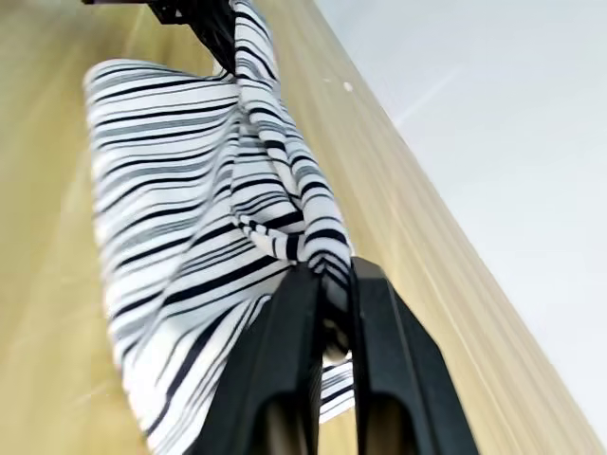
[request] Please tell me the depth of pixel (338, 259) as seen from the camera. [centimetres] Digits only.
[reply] 8.5
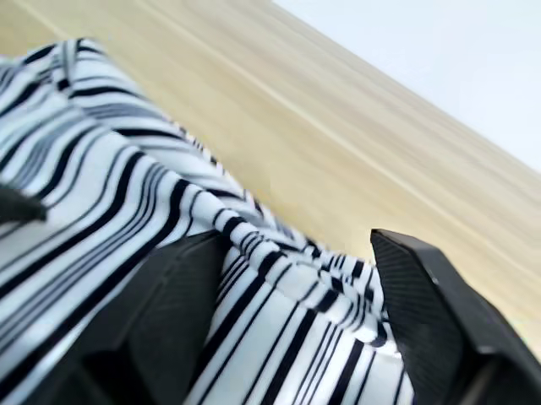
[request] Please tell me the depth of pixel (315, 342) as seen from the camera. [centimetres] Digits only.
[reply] 9.0
